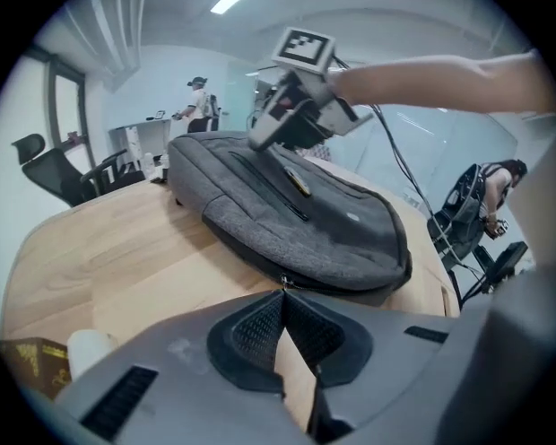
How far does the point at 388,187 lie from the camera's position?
1.720 meters

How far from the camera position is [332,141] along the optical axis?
205.4 cm

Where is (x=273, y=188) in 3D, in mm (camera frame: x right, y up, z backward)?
(-8, 54, -211)

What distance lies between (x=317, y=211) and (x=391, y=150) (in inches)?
91.02

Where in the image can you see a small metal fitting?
(282, 281)

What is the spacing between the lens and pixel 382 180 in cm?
175.9

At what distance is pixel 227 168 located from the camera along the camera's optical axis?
0.190 meters

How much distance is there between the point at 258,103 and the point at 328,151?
7.542 feet

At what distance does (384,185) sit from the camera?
176.1 centimetres

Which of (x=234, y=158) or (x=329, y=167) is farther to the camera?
(x=329, y=167)

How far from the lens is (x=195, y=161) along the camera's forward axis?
173mm

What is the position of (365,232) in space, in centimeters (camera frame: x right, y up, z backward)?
(14.1, -1.7, -19.6)

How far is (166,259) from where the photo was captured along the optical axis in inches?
5.18

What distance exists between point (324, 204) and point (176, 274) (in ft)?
0.782

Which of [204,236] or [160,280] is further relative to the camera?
[204,236]

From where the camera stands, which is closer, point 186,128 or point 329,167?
point 329,167

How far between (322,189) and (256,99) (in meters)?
4.023

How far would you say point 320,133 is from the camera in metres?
0.189
